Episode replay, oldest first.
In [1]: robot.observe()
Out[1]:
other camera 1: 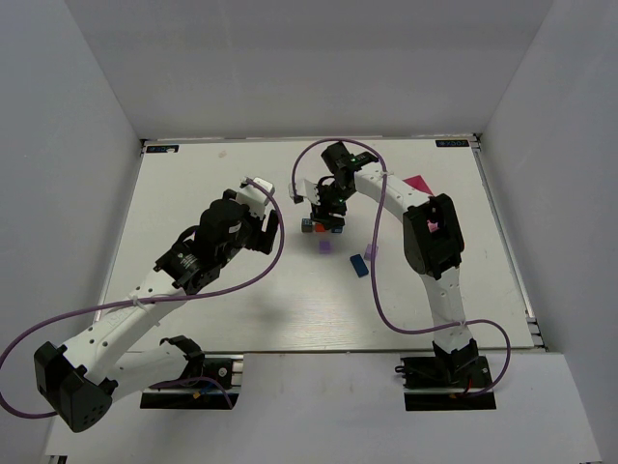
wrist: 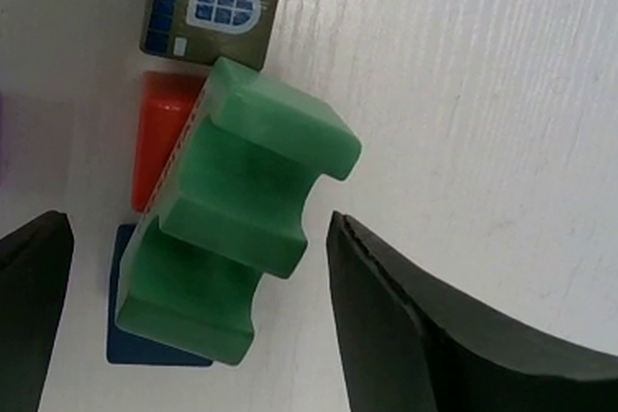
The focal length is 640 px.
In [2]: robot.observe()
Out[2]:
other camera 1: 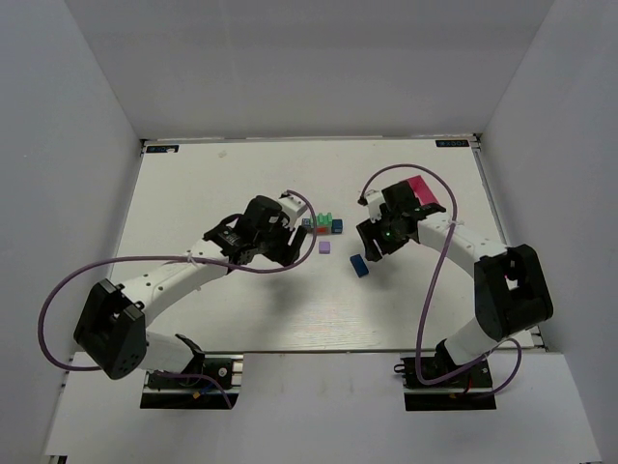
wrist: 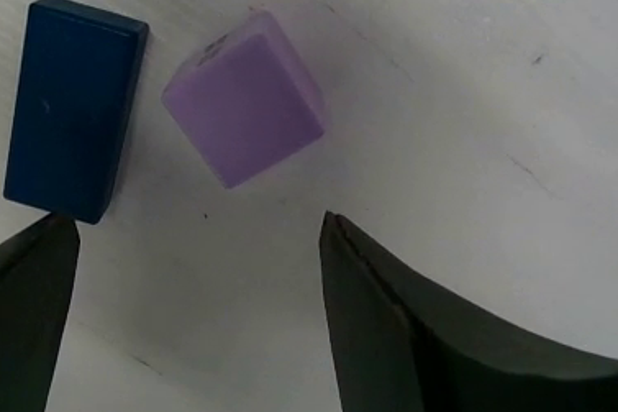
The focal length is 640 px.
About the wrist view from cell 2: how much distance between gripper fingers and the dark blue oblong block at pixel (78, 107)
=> 52 mm
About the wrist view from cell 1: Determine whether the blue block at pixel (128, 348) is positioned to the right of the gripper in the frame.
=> no
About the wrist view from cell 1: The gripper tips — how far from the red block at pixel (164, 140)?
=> 23 mm
